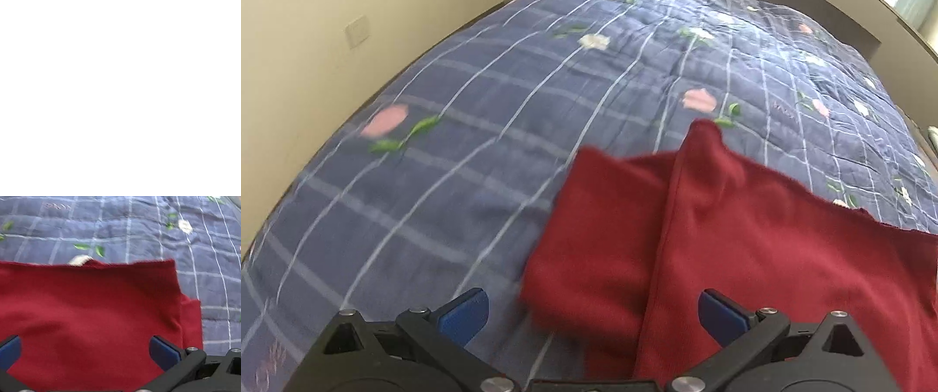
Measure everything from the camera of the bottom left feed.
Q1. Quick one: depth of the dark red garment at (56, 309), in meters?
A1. about 0.294 m

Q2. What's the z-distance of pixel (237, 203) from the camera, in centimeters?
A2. about 66.6 cm

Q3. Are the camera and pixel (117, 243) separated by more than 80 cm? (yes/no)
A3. no

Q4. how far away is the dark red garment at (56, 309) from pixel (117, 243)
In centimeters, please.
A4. about 18.0 cm

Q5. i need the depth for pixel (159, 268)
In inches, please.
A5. about 11.6 in

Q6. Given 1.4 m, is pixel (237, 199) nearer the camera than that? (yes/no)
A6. yes

